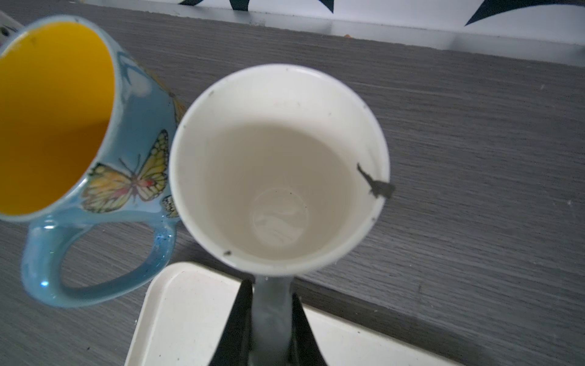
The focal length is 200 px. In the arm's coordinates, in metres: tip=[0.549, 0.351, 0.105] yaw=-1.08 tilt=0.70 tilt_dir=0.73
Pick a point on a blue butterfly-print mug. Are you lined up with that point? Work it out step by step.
Blue butterfly-print mug: pixel (55, 73)
Going straight down, the gripper lands at: (283, 301)
Error right in the image ≈ -0.105 m
Error up in the image ≈ 0.098 m
Image right, in the arm's axes = (cos(yaw), sin(yaw)) = (cos(-1.08), sin(-1.08)) = (0.471, -0.882)
Image up, in the arm's axes = (-sin(yaw), cos(yaw)) = (0.882, 0.471)
Move = error right × image right + error up × image up = -0.105 × (0.471, -0.882) + 0.098 × (0.882, 0.471) = (0.037, 0.139) m
New position = tip + move = (0.549, 0.351) + (0.037, 0.139) = (0.586, 0.490) m
Length of the move = √(0.037² + 0.139²) = 0.144 m
Lined up (within 0.02 m)? 0.144 ≥ 0.02, so no
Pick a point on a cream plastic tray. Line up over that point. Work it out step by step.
Cream plastic tray: pixel (189, 298)
Going straight down, the gripper lands at: (283, 301)
Error right in the image ≈ -0.095 m
Error up in the image ≈ -0.022 m
Image right, in the arm's axes = (cos(yaw), sin(yaw)) = (cos(-1.08), sin(-1.08)) = (0.471, -0.882)
Image up, in the arm's axes = (-sin(yaw), cos(yaw)) = (0.882, 0.471)
Move = error right × image right + error up × image up = -0.095 × (0.471, -0.882) + (-0.022) × (0.882, 0.471) = (-0.064, 0.073) m
New position = tip + move = (0.549, 0.351) + (-0.064, 0.073) = (0.485, 0.424) m
Length of the move = √((-0.064)² + 0.073²) = 0.097 m
Lined up already (within 0.02 m)? 0.097 ≥ 0.02, so no
